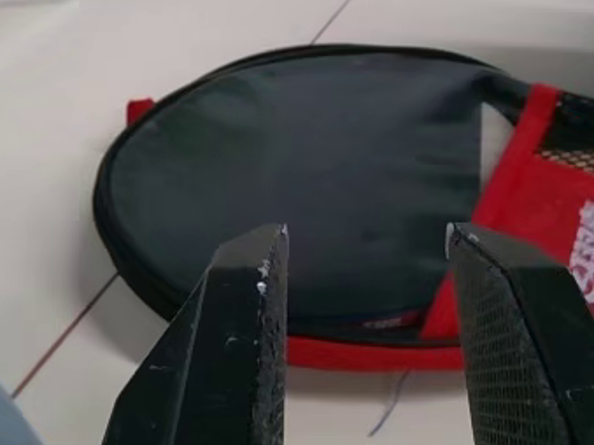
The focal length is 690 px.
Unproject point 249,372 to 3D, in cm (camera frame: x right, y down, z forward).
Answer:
(-0.4, 1.4, 6.6)

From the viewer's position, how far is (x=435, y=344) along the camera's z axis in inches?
8.07

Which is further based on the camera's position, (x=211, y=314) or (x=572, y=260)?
(x=572, y=260)

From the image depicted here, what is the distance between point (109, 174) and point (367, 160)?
0.11 meters

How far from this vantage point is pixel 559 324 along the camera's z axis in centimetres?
7.0

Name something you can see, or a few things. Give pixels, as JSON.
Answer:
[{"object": "thin zip cord", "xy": [395, 398]}]

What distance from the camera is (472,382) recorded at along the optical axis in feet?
0.31

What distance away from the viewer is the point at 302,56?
0.34m

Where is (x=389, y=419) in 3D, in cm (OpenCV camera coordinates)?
(2.7, 5.8, 20.5)

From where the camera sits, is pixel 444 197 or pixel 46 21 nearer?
pixel 444 197

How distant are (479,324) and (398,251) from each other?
0.15 m

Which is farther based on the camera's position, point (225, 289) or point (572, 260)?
point (572, 260)

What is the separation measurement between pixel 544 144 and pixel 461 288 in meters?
0.17

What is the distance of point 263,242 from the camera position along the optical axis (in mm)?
88

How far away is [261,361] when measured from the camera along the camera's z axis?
68 mm

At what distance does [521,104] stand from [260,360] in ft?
0.79

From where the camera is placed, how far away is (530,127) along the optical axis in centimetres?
25.8

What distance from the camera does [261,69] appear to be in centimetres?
33.4
